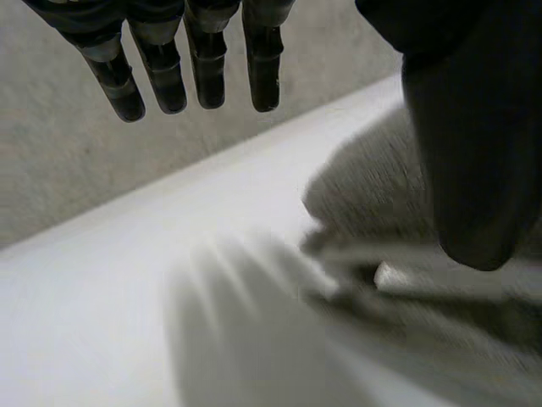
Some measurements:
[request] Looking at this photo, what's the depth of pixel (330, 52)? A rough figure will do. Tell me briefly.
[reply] 29 in, roughly.
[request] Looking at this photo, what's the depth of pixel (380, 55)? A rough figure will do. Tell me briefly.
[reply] 31 in, roughly.
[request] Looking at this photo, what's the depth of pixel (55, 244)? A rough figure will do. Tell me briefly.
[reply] 19 in, roughly.
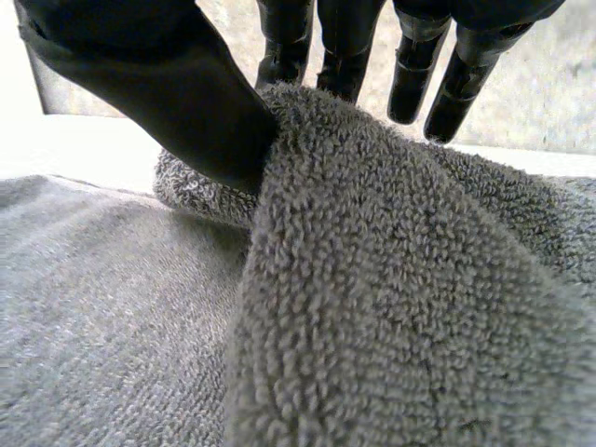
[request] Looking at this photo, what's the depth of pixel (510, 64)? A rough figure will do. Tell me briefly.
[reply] 19 in, roughly.
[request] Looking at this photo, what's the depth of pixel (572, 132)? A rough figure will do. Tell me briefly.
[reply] 19 in, roughly.
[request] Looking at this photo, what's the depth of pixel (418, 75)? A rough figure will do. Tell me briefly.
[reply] 6 in, roughly.
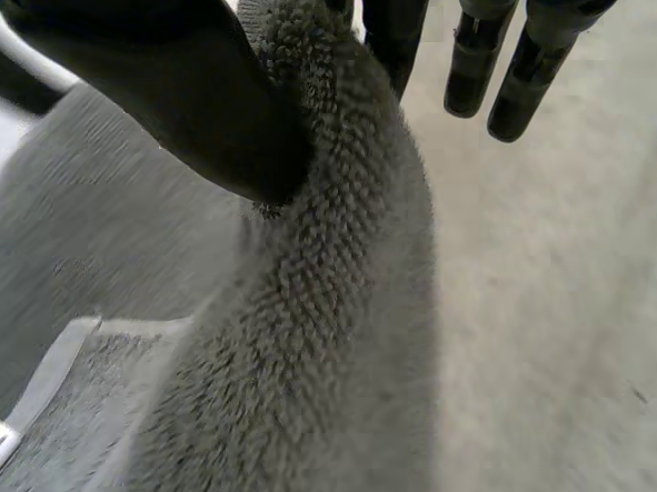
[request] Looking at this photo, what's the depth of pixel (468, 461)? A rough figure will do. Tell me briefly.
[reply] 23 in, roughly.
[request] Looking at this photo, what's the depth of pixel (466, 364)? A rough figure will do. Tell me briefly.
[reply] 24 in, roughly.
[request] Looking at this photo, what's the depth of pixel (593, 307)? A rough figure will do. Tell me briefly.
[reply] 21 in, roughly.
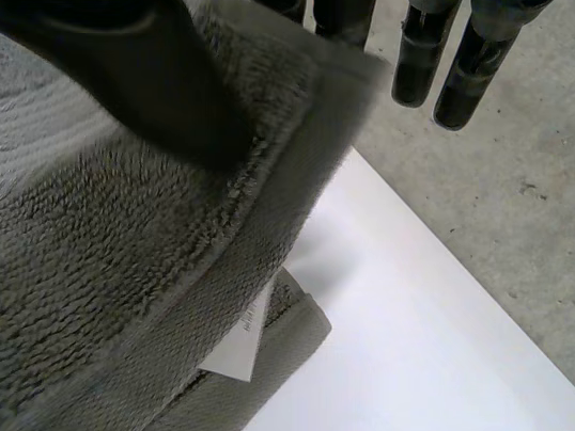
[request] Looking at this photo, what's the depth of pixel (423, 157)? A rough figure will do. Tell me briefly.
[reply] 19 in, roughly.
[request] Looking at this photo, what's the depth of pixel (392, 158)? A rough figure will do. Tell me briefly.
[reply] 19 in, roughly.
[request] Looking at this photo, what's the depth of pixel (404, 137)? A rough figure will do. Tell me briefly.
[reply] 19 in, roughly.
